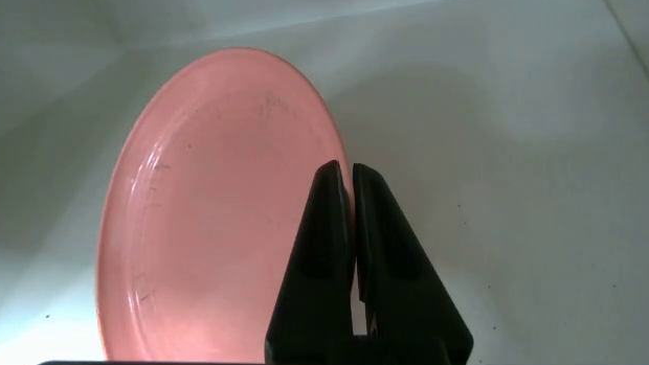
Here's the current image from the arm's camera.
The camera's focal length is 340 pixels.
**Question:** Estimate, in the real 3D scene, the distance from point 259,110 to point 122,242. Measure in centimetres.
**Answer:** My estimate is 10.8 cm.

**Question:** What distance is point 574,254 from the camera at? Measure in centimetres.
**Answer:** 15.7 cm from the camera.

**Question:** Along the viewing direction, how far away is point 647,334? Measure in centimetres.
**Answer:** 12.7 cm from the camera.

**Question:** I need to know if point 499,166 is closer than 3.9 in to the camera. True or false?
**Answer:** False.

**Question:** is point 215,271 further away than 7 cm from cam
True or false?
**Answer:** True.

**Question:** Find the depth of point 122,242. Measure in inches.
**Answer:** Looks like 7.2 in.

